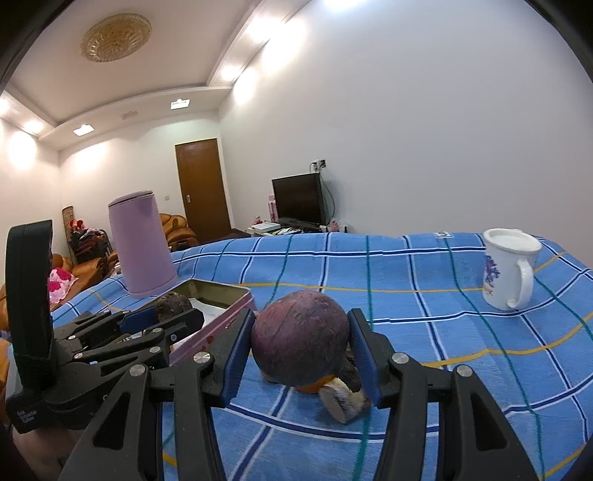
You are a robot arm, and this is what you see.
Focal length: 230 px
Judging by depth only, is the spot at (x=242, y=211) nearer to the viewer than the spot at (x=484, y=235)? Reply YES or NO. -> NO.
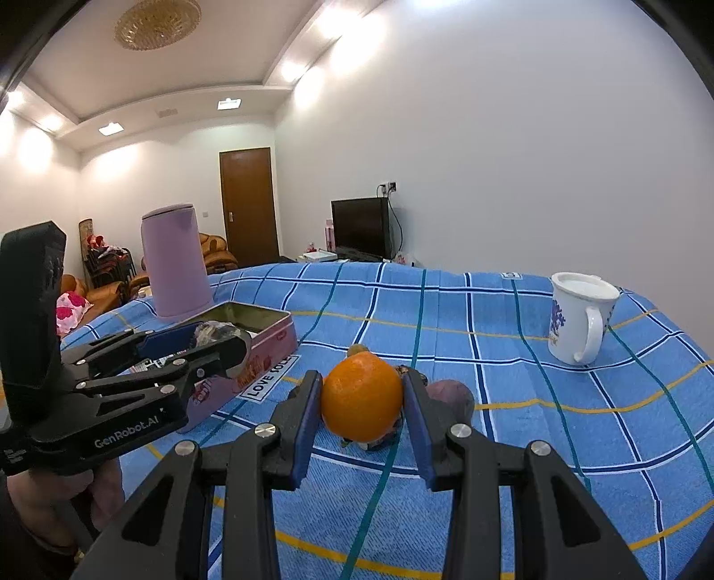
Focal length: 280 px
Judging by depth only, is the spot at (x=443, y=141) nearer to the viewer than the spot at (x=284, y=449)? Reply YES or NO. -> NO.
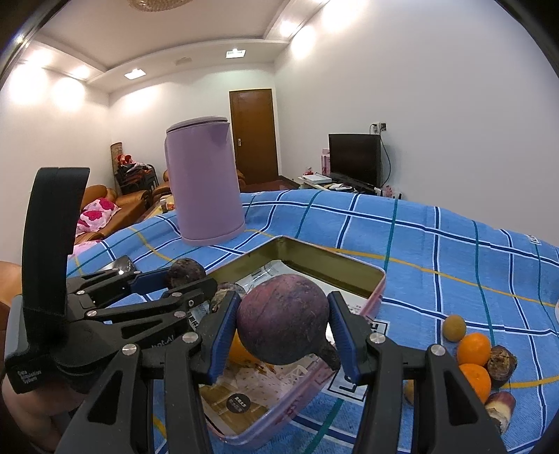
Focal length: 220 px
Judging by depth only, is the spot at (x=348, y=208) nearer to the viewer than the spot at (x=113, y=146)? Reply YES or NO. -> YES.
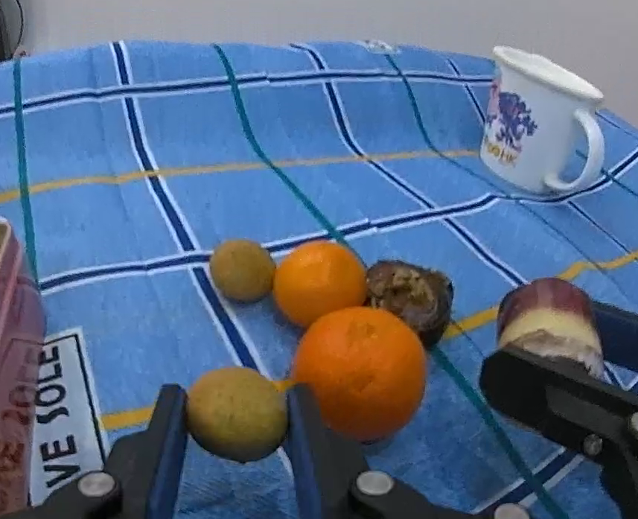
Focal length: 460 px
Judging by depth only, is the spot at (x=307, y=264) nearer to the viewer than the spot at (x=484, y=28)? Reply YES or NO. -> YES.
